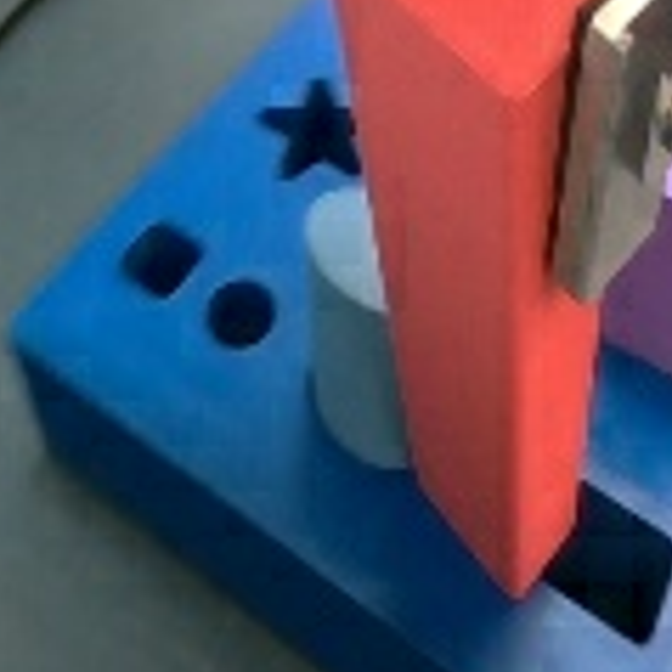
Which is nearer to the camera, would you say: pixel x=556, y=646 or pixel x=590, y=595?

Pixel x=556, y=646

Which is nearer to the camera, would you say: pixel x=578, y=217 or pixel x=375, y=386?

Pixel x=578, y=217

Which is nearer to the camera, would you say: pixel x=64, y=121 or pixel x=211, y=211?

Pixel x=211, y=211

